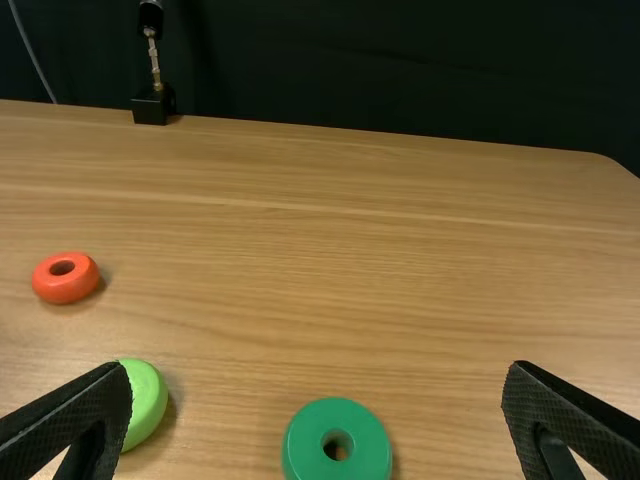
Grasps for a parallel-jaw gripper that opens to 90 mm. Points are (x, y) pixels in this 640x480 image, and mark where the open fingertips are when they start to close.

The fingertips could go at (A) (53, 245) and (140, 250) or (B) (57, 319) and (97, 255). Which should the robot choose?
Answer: B

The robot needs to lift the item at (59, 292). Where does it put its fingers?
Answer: [[19, 302], [114, 268]]

